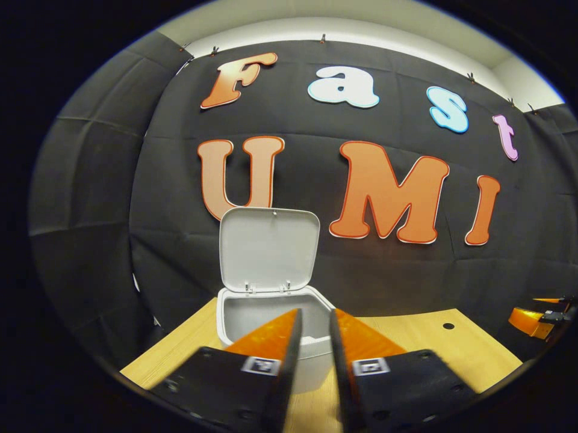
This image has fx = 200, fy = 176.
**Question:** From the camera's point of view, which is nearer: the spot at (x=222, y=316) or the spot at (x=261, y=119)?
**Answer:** the spot at (x=222, y=316)

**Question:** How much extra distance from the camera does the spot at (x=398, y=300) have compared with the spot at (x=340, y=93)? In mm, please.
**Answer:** 104 mm

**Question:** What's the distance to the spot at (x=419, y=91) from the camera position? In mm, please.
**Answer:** 437 mm

